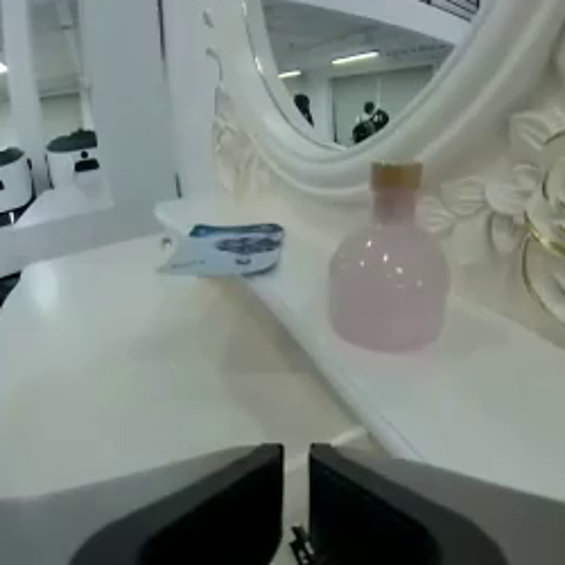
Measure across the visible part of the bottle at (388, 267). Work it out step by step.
Real size ≈ 10.7 cm
Opposite edges: (388, 163), (388, 351)
Size in pixels = 351 - 163 = 188 px
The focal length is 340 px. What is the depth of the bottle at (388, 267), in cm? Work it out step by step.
Depth = focal length · real size / size in pixels = 340 · 10.7 / 188 = 19.4 cm
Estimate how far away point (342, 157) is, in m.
0.310
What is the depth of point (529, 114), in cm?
16.5
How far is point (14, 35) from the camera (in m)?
1.990
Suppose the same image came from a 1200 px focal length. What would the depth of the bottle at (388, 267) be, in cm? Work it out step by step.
Depth = focal length · real size / size in pixels = 1200 · 10.7 / 188 = 68.3 cm
